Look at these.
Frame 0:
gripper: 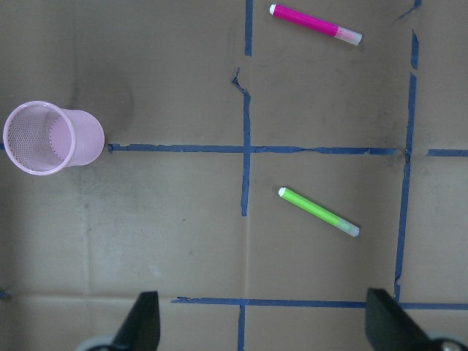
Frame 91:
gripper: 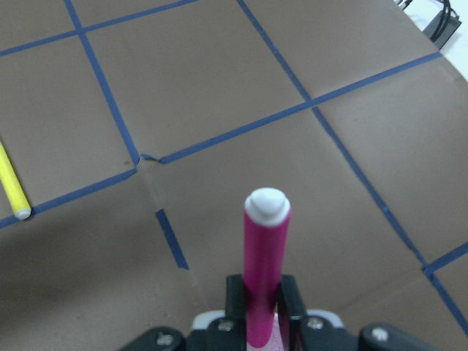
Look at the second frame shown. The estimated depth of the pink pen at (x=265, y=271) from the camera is 13 cm.
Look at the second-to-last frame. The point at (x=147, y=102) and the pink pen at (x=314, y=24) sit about 26 cm from each other.
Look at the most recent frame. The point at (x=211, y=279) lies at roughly 36 cm from the camera.
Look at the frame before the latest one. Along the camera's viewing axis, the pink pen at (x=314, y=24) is 47 cm out.
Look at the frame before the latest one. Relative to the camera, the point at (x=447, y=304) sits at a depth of 52 cm.
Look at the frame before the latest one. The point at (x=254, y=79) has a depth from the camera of 49 cm.
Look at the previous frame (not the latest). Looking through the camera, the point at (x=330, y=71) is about 49 cm away.
